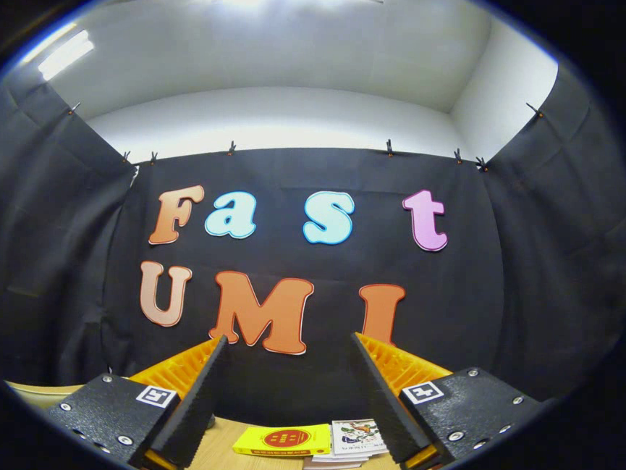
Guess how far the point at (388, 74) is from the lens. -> 1.771 m
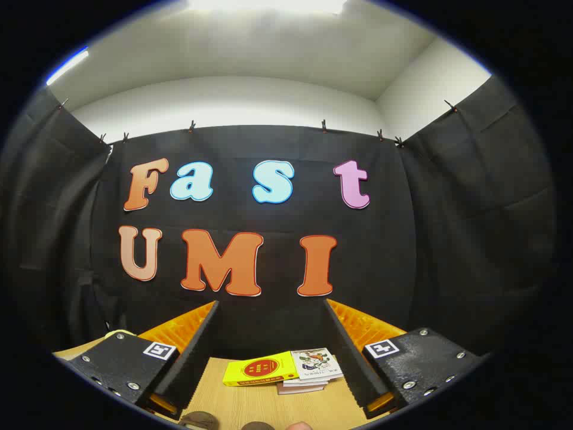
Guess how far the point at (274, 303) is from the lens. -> 0.751 m
